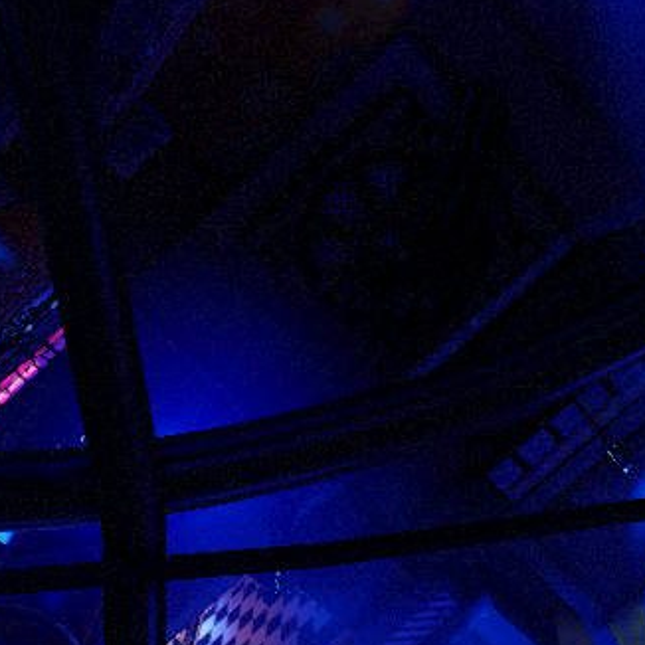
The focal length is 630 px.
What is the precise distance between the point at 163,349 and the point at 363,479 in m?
6.31

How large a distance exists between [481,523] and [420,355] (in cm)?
1197

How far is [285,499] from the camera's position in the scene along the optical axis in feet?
44.1

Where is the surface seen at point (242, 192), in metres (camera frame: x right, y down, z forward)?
(-1.51, -2.64, 12.88)

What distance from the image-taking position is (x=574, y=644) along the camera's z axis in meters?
15.5

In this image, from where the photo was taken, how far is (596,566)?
14.6 meters

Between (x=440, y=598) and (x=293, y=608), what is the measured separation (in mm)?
13500

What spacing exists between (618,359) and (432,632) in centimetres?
1581

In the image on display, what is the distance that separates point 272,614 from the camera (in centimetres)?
2816

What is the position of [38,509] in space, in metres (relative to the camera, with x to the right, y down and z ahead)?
(-0.68, 0.45, 1.73)

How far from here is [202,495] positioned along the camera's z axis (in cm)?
173

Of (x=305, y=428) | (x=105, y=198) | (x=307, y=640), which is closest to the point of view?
(x=105, y=198)

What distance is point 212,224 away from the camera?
43.0 feet

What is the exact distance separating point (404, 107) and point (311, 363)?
565 cm

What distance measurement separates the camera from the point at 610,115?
10988 millimetres

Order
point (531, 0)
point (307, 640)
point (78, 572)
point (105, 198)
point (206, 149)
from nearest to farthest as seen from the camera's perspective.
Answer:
point (105, 198) < point (78, 572) < point (531, 0) < point (206, 149) < point (307, 640)

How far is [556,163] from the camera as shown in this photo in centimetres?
1213

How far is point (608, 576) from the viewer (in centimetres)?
1474

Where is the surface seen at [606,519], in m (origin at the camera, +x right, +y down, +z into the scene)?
(0.65, 0.44, 1.38)

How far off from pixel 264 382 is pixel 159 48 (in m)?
8.38

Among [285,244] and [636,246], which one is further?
[636,246]

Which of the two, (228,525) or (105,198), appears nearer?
(105,198)
